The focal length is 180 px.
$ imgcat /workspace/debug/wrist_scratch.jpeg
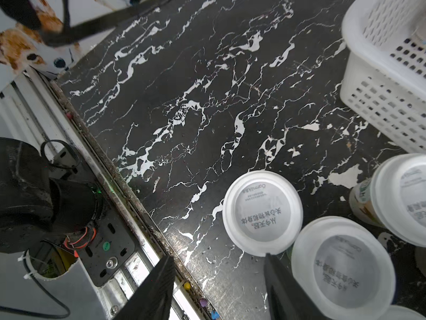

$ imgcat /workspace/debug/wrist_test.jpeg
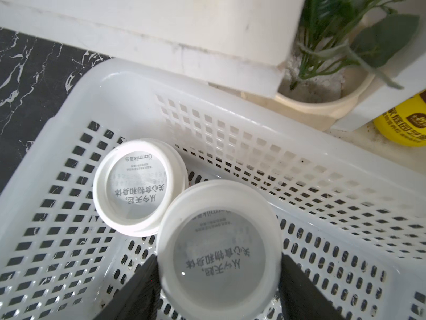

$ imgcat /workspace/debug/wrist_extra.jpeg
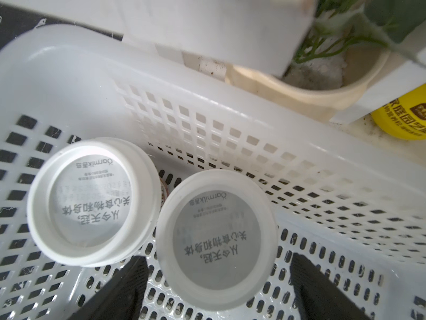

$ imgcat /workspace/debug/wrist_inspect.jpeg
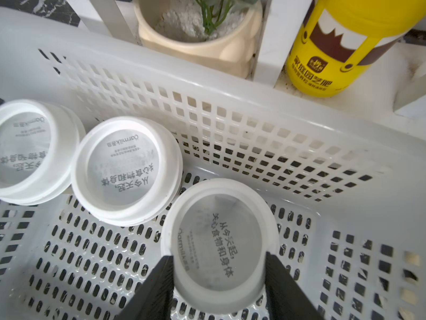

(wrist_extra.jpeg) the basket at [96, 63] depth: 10cm.
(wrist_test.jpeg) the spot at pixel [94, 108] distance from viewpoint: 14cm.
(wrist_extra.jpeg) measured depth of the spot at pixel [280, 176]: 12cm.
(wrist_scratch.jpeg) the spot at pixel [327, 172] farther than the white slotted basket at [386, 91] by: 6cm.
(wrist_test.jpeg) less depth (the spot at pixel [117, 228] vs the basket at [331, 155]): The basket at [331, 155].
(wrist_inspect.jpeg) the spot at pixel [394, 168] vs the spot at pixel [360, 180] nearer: The spot at pixel [394, 168].
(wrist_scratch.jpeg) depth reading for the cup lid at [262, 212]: 16cm.
